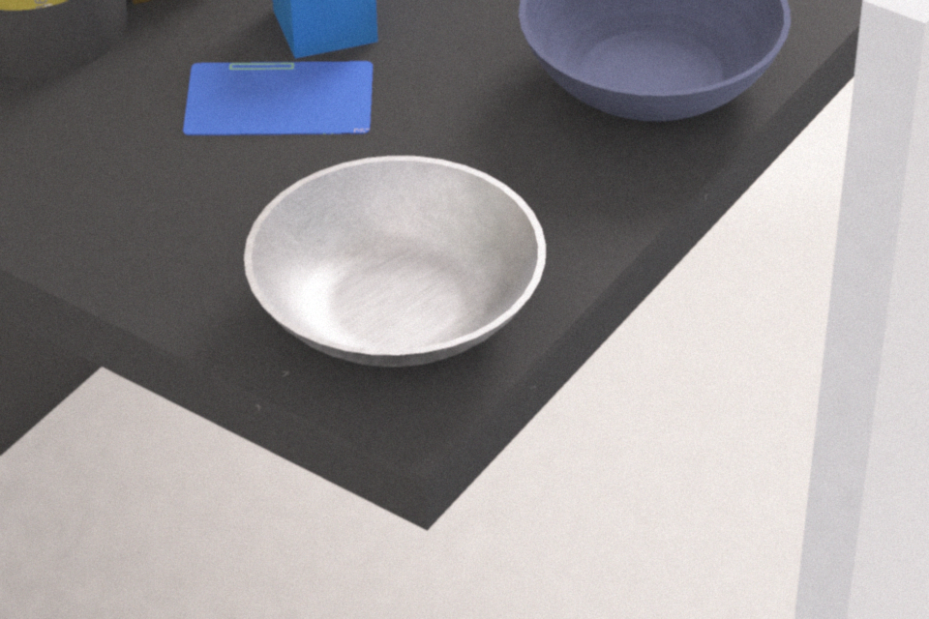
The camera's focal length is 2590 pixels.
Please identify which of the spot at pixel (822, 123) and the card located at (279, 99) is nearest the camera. The card located at (279, 99).
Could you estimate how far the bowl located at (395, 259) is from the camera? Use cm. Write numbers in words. One hundred twelve centimetres.
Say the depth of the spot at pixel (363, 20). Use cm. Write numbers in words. One hundred twenty-three centimetres.
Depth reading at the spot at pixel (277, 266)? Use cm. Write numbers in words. One hundred ten centimetres.
